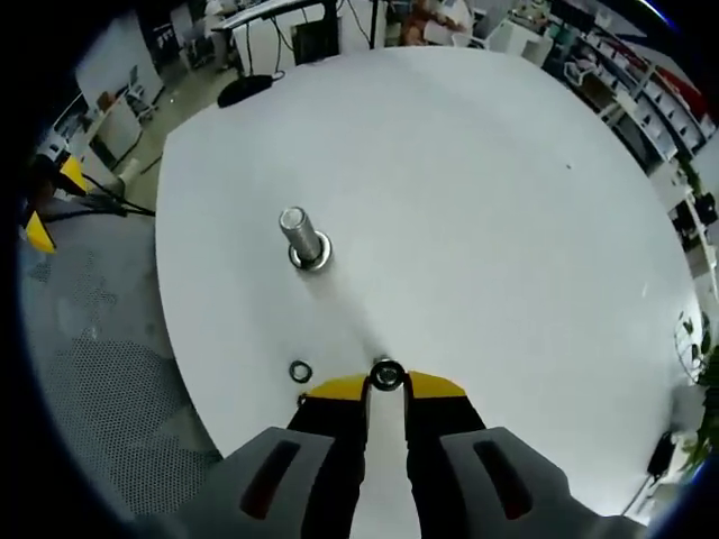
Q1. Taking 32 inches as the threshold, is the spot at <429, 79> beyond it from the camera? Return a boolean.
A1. false

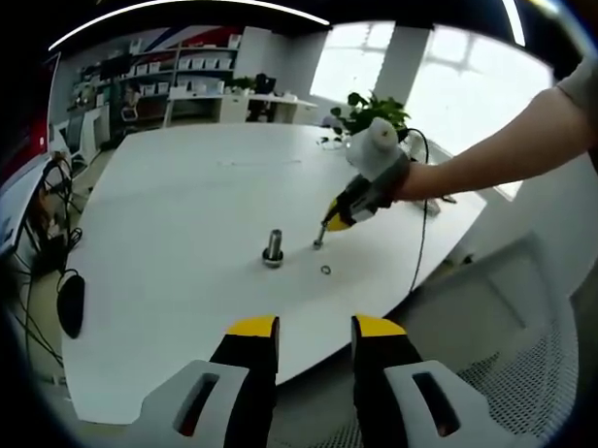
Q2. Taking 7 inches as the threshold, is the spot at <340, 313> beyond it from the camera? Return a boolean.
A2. true

